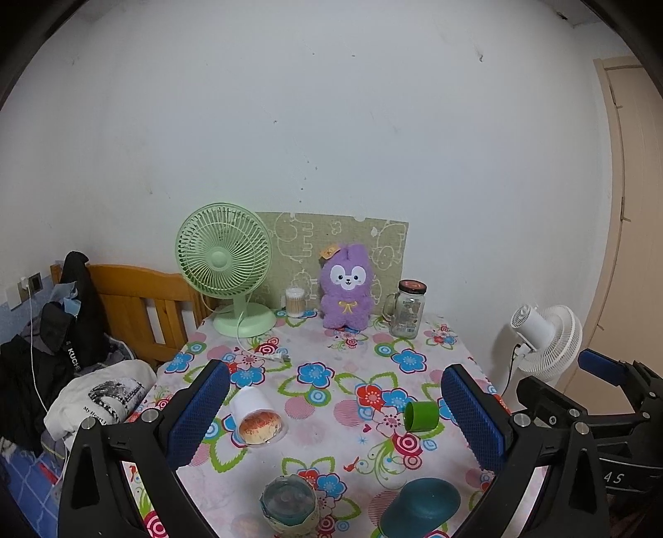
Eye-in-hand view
Of the small green cup seen at (421, 416) and the flowered tablecloth seen at (353, 365), the camera is closer to the small green cup.
In this image, the depth of pixel (321, 205) is roughly 0.66 m.
A string stretched from the green fan seen at (226, 265) to the small green cup seen at (421, 416) would measure 0.45 m.
The straight-line distance between the taped jar seen at (289, 505) and the flowered tablecloth seen at (353, 365) is 0.36 m.
The depth of the taped jar seen at (289, 505) is 0.19 m.
Relative to the camera, the green fan seen at (226, 265) sits at a depth of 0.49 m.
Looking through the camera, pixel (384, 123) is about 0.58 m away.
The camera sees pixel (303, 340) at a depth of 0.61 m.
